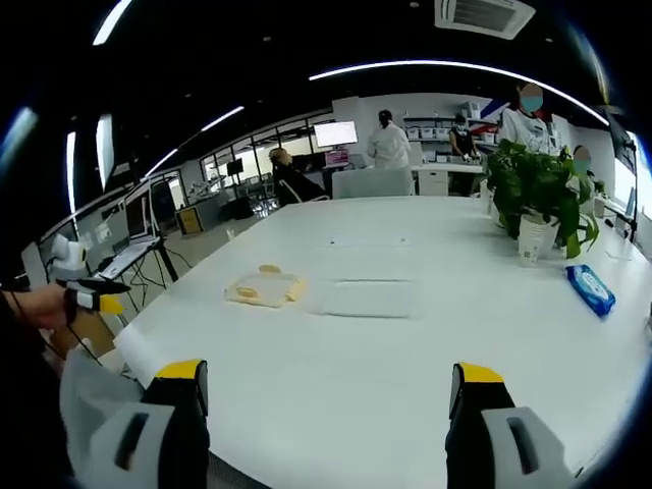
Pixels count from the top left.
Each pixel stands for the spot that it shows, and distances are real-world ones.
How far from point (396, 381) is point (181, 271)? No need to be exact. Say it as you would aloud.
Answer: Eleven feet.
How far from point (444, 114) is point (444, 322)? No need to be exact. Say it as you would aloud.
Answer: Seventeen feet.
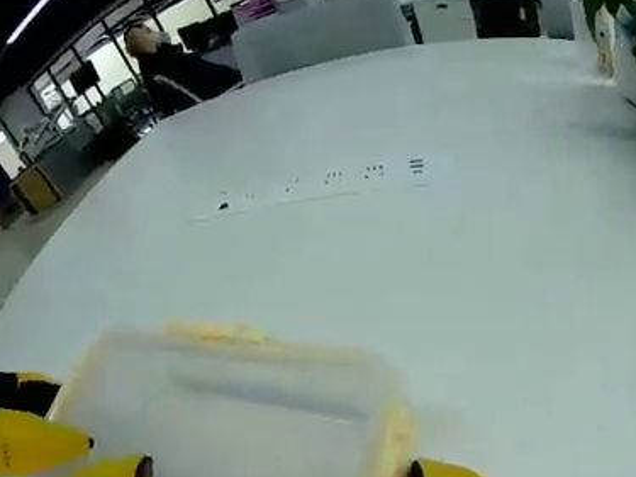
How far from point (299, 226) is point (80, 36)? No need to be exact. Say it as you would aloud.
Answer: Twenty feet.
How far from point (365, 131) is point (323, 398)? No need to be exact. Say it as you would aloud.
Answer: One foot.
